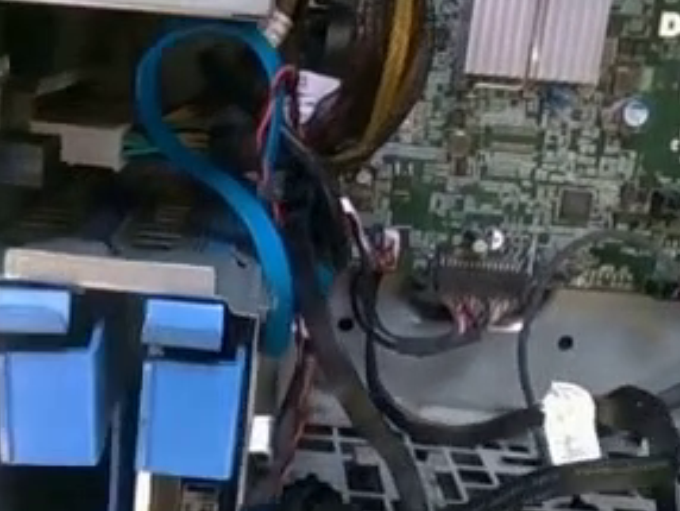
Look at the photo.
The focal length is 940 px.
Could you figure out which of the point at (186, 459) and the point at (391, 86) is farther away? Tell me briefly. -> The point at (391, 86) lies farther out.
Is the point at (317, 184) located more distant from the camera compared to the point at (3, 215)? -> Yes.
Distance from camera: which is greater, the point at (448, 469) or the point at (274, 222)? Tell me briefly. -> The more distant is the point at (448, 469).
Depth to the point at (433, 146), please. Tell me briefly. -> I'd say 0.326 m.
